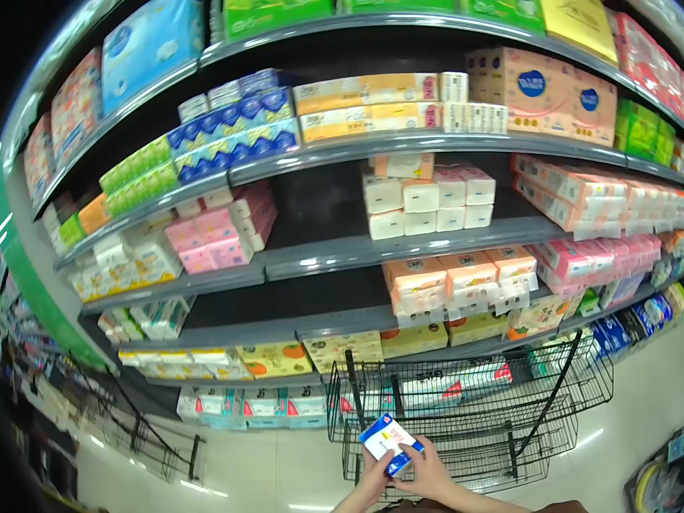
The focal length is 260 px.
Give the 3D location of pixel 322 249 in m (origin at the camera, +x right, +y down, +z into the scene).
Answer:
(-0.055, -0.019, 0.725)

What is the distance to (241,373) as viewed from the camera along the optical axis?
1.098 m

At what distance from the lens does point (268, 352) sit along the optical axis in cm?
103.7

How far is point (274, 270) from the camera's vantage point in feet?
2.327

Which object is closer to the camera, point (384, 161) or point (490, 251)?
point (384, 161)

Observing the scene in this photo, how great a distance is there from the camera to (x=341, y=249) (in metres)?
0.725

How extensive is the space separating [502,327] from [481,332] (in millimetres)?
114

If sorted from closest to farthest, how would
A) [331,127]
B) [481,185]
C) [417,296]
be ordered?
[331,127] → [481,185] → [417,296]

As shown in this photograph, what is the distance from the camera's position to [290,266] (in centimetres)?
70.8

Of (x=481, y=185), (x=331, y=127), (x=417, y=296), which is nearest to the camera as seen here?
(x=331, y=127)

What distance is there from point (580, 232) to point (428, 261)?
1.736 ft

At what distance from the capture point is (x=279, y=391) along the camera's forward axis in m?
1.488

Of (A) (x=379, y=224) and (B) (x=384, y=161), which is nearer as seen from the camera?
(B) (x=384, y=161)

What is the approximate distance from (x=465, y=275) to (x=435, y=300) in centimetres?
12.7

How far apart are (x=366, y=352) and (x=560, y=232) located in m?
0.944

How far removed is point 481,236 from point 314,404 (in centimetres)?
133.3

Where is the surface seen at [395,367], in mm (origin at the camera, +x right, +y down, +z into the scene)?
(300, 648, 1417)

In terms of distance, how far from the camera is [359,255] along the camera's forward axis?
2.434ft

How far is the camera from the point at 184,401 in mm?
1449

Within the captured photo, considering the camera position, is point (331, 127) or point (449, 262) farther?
point (449, 262)

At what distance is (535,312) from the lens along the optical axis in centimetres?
96.3

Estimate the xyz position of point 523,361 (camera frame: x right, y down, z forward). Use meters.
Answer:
(1.254, 0.729, 1.403)

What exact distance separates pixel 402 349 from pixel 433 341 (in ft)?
0.461
